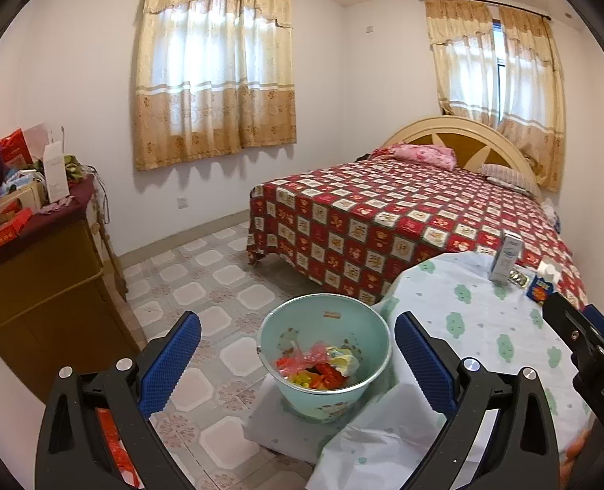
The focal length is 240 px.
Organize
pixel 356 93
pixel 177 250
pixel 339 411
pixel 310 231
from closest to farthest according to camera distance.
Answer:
1. pixel 339 411
2. pixel 310 231
3. pixel 177 250
4. pixel 356 93

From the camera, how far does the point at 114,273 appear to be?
0.761 metres

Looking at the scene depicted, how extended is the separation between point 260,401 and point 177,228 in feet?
5.647

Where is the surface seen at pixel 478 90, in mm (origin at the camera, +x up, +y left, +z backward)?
(1576, -1806, -1593)

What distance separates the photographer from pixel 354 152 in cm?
294.8

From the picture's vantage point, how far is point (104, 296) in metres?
0.530

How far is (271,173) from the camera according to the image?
233.6 centimetres

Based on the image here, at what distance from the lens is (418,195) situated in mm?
1092

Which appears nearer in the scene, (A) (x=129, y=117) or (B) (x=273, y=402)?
(B) (x=273, y=402)

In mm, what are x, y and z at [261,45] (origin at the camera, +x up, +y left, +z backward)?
(1781, 350, -1601)

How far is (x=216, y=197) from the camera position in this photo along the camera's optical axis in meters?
1.998

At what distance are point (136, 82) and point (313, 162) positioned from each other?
2053 millimetres

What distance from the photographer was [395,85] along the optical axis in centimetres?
222.6

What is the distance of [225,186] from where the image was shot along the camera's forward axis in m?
2.028

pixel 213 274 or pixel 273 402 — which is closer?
pixel 273 402

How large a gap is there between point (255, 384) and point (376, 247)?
72.9cm

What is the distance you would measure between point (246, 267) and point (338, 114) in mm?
2243

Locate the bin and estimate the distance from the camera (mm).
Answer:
(324,356), 432 mm
